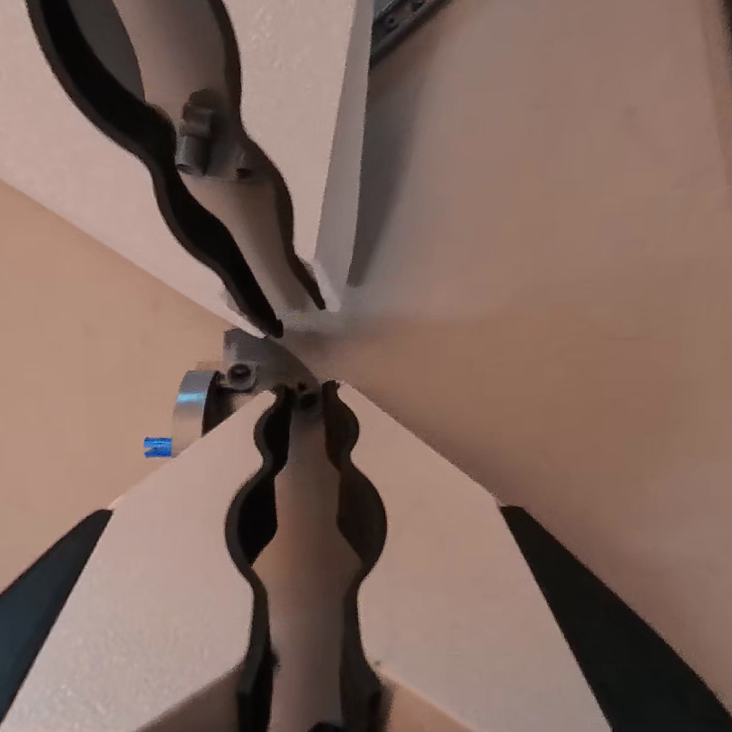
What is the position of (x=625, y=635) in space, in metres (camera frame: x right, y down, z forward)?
(0.031, 0.033, 0.074)

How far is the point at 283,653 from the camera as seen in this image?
146 mm

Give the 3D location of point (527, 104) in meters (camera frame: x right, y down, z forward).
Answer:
(0.036, -0.060, 0.161)

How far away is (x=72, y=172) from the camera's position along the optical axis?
0.10 metres

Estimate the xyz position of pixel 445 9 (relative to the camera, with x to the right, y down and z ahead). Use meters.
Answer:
(0.017, -0.084, 0.167)

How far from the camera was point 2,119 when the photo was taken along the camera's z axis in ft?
0.30

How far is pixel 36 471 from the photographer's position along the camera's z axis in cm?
16.1

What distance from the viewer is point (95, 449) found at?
160 mm

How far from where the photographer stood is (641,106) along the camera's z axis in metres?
0.16

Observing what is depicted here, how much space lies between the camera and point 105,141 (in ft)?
0.32

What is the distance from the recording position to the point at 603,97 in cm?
15.9

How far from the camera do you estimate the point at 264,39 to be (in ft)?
0.31
